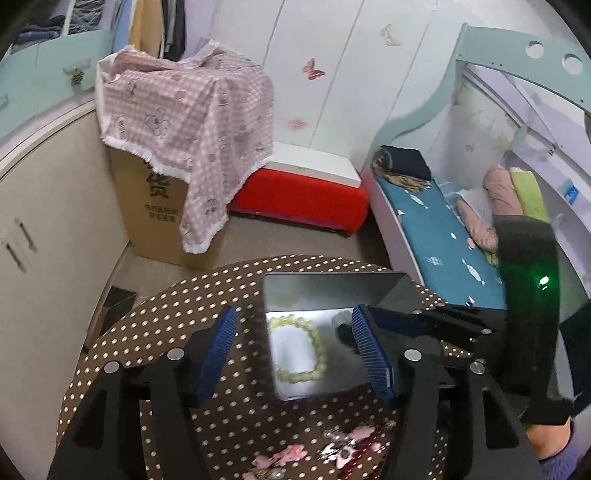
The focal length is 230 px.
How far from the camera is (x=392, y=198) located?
1.125 meters

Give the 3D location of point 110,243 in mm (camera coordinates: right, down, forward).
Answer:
(-804, 7, 792)

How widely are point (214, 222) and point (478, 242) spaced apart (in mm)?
1346

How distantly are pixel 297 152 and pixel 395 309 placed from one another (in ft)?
4.055

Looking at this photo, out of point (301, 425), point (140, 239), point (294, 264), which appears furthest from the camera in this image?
point (140, 239)

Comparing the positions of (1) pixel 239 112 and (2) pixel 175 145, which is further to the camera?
(1) pixel 239 112

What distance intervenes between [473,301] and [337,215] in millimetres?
864

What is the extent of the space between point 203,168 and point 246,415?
611mm

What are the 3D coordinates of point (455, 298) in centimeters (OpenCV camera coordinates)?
(60.5, 21.6, 71.6)

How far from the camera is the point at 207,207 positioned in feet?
2.220

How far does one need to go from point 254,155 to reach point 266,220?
44.8 cm

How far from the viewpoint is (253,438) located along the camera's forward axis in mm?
134

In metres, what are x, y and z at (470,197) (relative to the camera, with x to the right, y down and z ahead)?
(1.098, -0.282, 1.161)

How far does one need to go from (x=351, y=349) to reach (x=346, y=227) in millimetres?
1237

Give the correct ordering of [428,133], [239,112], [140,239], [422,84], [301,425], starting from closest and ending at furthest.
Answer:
[301,425] < [239,112] < [140,239] < [422,84] < [428,133]

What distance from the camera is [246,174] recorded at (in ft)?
3.459

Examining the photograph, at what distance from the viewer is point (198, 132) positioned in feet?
1.881

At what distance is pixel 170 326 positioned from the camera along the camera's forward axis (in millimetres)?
185

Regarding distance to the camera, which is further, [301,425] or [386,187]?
[386,187]

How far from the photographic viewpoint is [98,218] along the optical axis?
26.25 inches

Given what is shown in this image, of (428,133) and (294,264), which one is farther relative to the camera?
(428,133)

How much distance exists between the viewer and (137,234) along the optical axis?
90.8 cm

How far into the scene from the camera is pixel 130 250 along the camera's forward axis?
99.3 centimetres
